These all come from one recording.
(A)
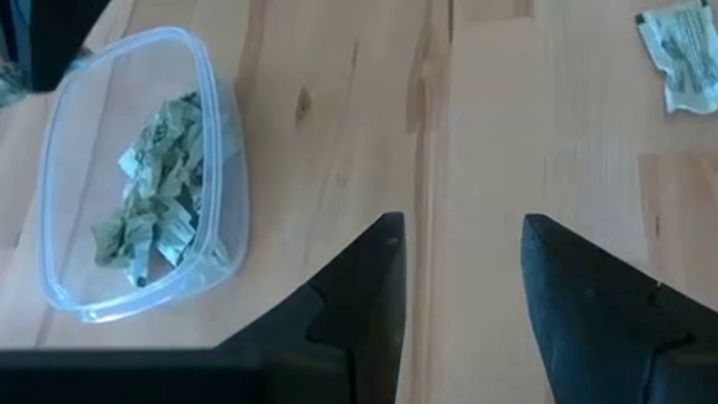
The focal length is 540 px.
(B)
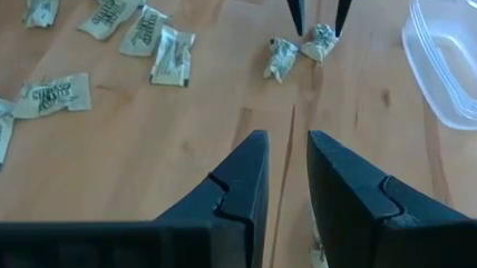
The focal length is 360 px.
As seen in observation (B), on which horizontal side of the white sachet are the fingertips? Right
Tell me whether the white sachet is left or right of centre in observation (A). Right
